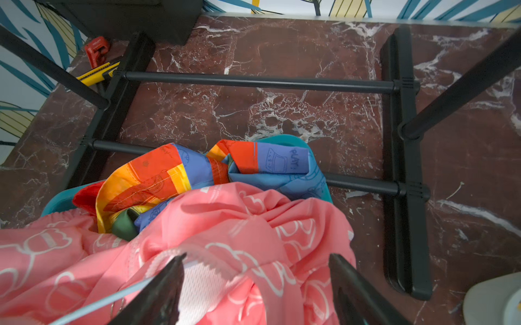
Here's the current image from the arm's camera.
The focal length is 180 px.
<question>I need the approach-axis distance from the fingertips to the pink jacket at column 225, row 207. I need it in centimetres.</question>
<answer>5.0 cm or so.</answer>
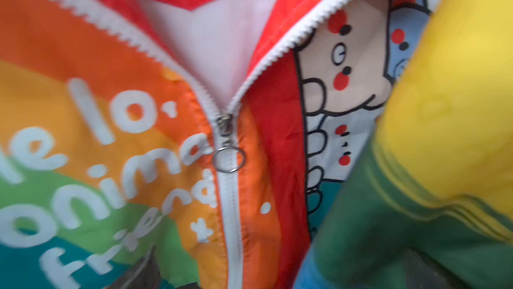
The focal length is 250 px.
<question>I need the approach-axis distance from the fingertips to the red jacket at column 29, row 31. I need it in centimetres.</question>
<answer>3.0 cm or so.</answer>
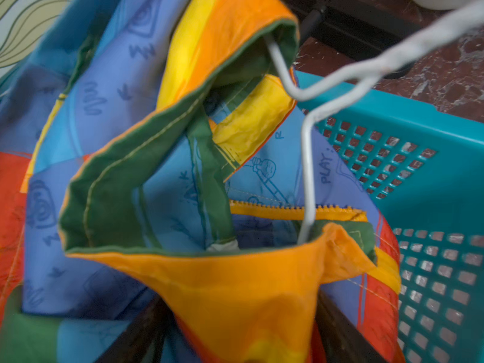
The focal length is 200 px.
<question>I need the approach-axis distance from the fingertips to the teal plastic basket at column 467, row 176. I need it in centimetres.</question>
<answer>5.1 cm or so.</answer>
